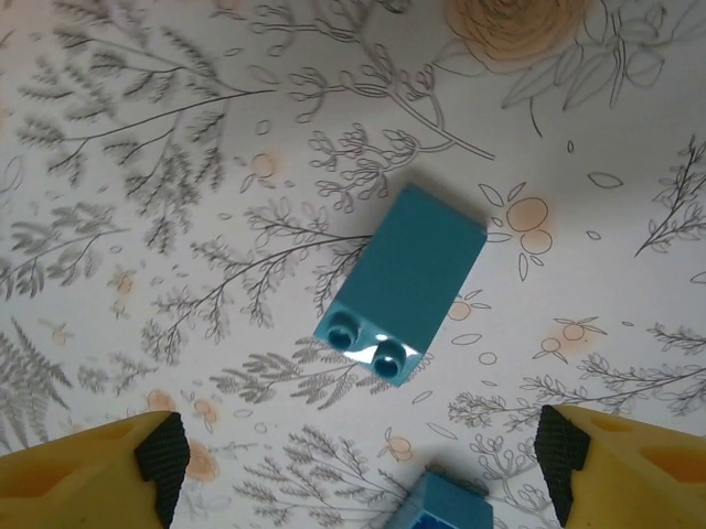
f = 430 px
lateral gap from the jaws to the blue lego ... 14 mm to the right
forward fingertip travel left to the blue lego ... 47 mm
